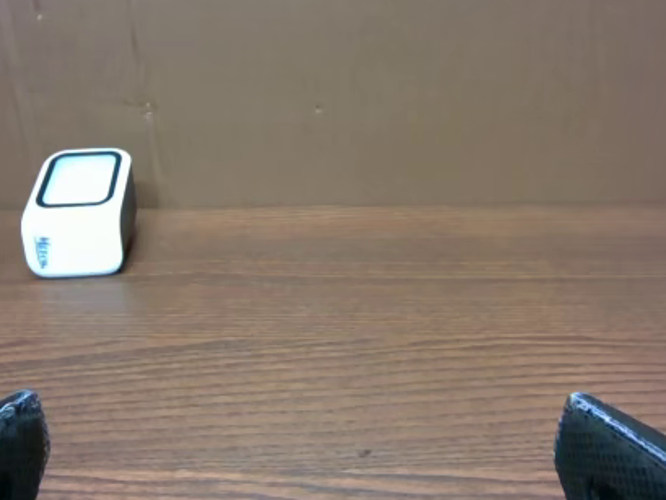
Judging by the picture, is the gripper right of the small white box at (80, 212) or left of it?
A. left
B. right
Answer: B.
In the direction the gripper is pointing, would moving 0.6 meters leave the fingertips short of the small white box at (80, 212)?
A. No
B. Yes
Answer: A.
